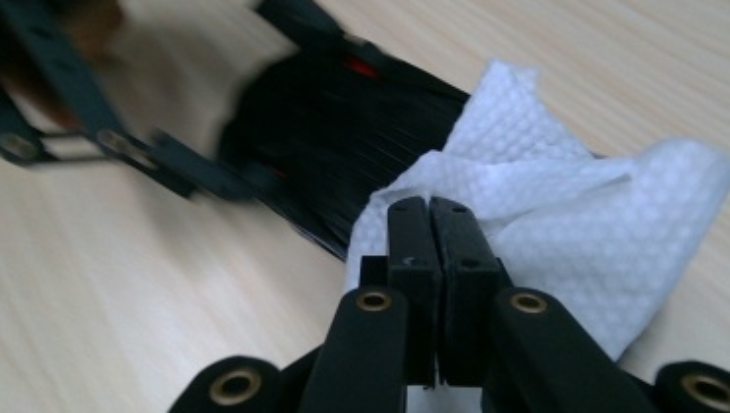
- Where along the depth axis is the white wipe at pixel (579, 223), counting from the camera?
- ~9.6 cm
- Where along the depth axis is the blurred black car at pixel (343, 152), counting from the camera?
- ~14.9 cm
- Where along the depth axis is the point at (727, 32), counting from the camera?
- ~18.6 cm
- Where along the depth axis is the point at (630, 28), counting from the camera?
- ~19.3 cm
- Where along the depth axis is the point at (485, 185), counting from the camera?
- ~11.7 cm
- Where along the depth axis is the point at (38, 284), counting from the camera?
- ~16.1 cm
